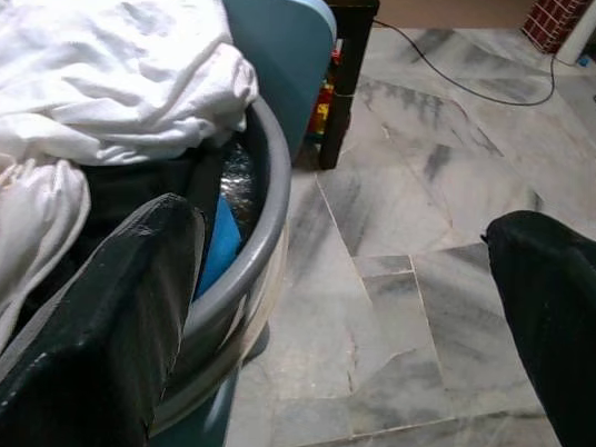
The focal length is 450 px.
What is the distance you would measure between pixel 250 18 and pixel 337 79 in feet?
1.88

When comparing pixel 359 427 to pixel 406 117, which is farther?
pixel 406 117

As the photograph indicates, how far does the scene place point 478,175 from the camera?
119.8cm

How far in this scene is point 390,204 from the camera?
1.10 m

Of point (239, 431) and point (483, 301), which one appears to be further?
point (483, 301)

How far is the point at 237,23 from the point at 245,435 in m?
0.67

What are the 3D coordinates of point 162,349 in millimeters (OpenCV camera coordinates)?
(-23, 22, 78)

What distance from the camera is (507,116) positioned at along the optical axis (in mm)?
1368

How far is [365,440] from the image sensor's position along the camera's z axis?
31.18 inches

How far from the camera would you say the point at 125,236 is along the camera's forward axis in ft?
0.25

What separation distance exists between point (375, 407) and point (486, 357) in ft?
0.86

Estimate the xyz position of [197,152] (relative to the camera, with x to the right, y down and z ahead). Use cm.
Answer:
(-7.4, -5.2, 33.1)

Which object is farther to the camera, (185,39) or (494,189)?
(494,189)

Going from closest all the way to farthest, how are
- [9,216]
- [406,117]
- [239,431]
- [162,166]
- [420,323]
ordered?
[9,216]
[162,166]
[239,431]
[420,323]
[406,117]

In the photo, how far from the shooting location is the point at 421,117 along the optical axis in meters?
1.31

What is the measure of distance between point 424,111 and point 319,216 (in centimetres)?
53.8

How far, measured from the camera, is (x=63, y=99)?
290 mm

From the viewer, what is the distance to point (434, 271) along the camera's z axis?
1.00m

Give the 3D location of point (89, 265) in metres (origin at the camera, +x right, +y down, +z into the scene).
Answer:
(-0.032, 0.006, 0.069)

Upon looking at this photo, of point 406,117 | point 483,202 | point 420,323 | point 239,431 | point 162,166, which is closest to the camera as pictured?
point 162,166

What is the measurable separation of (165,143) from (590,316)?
28.9cm

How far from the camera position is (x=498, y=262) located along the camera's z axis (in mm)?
95

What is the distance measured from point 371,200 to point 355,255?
0.17 meters
